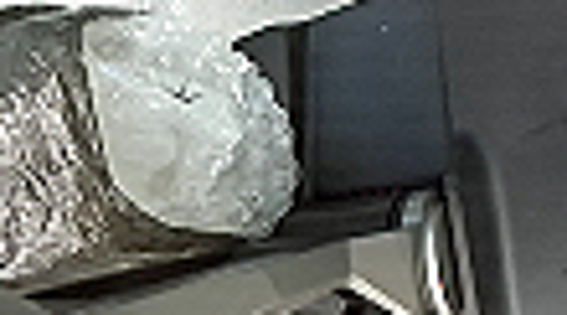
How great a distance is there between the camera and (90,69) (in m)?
0.286

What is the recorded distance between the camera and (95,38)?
300 mm

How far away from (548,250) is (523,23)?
194 mm

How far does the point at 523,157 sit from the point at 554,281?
4.10 inches

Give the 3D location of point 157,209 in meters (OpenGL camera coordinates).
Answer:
(-0.078, -0.032, -0.296)

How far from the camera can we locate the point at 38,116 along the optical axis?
270 mm

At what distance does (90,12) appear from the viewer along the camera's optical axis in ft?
1.025

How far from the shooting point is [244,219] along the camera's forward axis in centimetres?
35.7

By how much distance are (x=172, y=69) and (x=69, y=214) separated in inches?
4.67

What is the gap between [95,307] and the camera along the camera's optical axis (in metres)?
0.163

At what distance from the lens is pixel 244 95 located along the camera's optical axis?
1.191 ft

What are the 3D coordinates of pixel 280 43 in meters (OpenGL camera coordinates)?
(-0.002, 0.144, -0.597)

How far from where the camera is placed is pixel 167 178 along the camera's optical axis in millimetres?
306

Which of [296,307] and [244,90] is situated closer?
[296,307]

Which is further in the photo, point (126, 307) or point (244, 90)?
point (244, 90)

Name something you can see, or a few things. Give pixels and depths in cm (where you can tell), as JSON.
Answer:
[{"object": "smooth grey jointed bar", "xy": [213, 296], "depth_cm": 20.2}, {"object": "shiny silver ring", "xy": [440, 260]}]

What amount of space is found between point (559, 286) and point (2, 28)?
43.6 cm

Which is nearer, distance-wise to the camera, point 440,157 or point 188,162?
point 188,162
